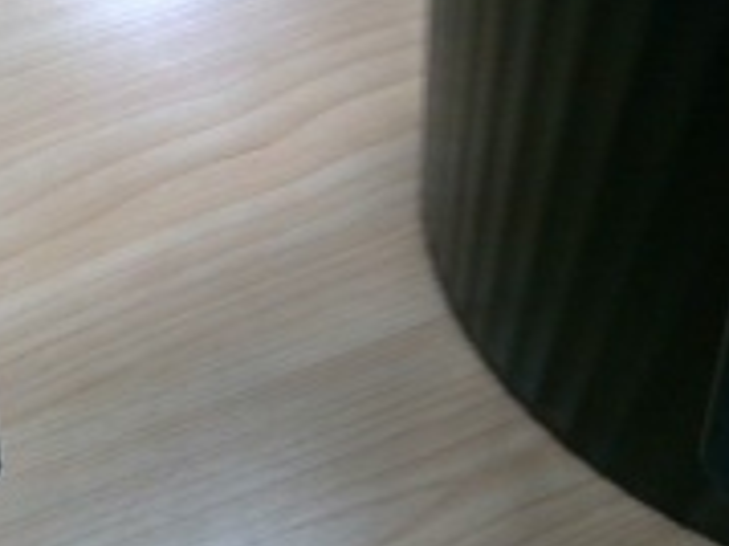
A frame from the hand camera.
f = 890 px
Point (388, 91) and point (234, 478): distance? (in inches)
4.9 inches
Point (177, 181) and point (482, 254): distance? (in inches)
3.5 inches
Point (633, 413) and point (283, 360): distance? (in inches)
2.9 inches
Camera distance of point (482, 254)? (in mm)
180 millimeters
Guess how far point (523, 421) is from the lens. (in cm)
18.6 centimeters
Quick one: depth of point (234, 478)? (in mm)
174 millimeters
